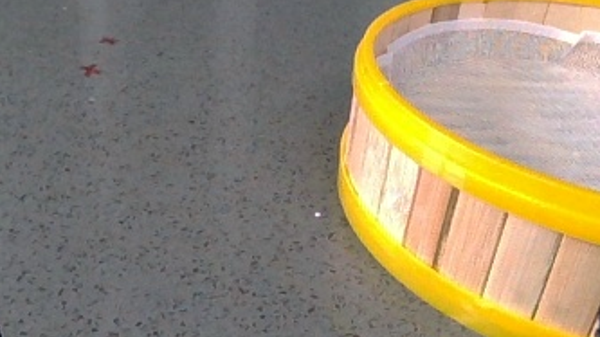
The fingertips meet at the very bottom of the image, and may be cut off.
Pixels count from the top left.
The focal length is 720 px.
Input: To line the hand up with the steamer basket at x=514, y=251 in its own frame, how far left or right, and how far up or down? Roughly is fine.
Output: Right 9 cm, then down 7 cm.
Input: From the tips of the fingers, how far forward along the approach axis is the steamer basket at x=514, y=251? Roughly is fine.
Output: 12 cm.
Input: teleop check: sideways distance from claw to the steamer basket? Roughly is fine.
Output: Right 9 cm.
